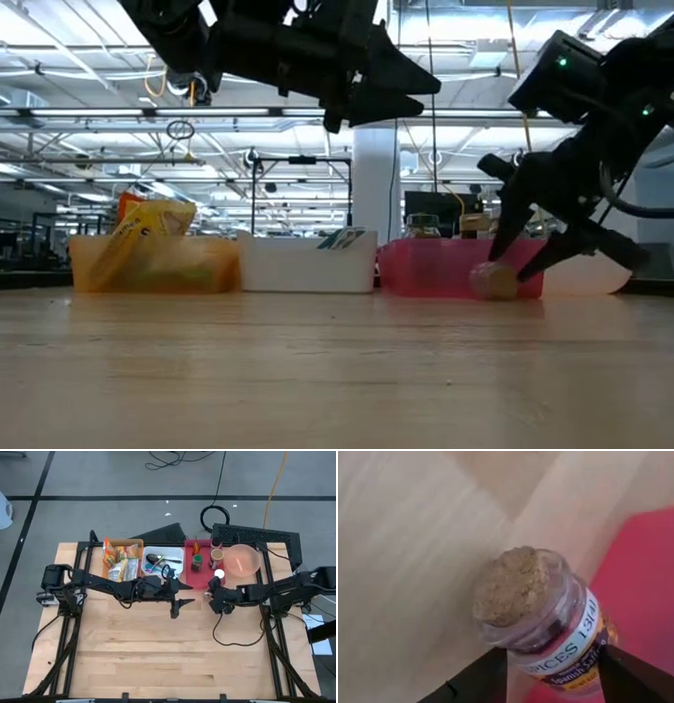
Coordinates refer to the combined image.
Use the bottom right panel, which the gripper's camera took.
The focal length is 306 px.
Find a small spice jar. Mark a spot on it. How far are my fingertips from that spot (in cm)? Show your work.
Where the fingertips would meet: at (552, 656), depth ≈ 10.9 cm
Small spice jar: at (540, 626), depth ≈ 9.4 cm
Ahead = object depth − fingertip depth = 9.4 − 10.9 = -1.5 cm
Right of the fingertips ≈ -0.5 cm
Down from the fingertips ≈ -1.2 cm
Distance = √(ahead² + right² + down²) = √((-1.5)² + (-0.5)² + (-1.2)²) = 2.0 cm
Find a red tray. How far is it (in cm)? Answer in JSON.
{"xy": [672, 595], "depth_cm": 12.1}
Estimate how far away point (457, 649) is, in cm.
12.0
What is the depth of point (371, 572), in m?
0.094
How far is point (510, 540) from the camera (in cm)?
12.5
